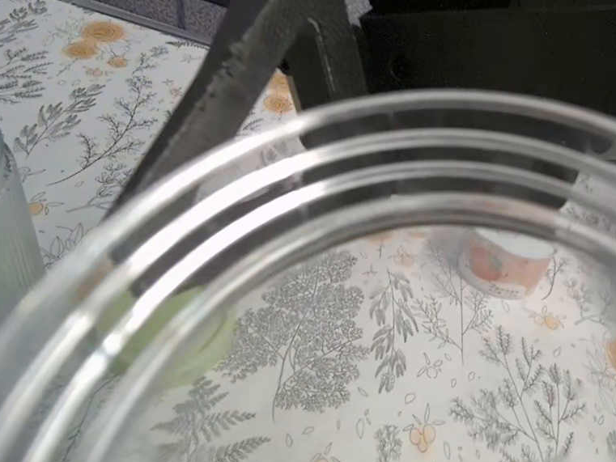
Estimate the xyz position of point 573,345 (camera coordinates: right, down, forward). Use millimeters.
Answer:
(204, 84, 394)

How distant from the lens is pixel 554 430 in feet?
1.137

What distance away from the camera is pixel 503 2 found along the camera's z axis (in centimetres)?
12.1

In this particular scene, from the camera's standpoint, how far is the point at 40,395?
74mm

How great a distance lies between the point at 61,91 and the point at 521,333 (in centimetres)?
46.3

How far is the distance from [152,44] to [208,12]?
126mm

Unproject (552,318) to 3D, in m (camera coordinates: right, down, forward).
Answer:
(0.196, 0.067, 0.412)

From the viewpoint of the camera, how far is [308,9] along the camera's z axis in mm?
112

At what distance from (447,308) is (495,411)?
85 millimetres

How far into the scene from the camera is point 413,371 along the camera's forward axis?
381mm

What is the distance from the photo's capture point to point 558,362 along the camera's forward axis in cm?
38.4

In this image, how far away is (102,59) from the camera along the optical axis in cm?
60.5

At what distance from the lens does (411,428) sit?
0.356 metres

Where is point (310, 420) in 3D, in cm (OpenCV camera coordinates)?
(0.6, 10.7, 35.2)

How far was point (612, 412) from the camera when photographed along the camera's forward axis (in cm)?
35.5

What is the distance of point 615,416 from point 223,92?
37.0cm
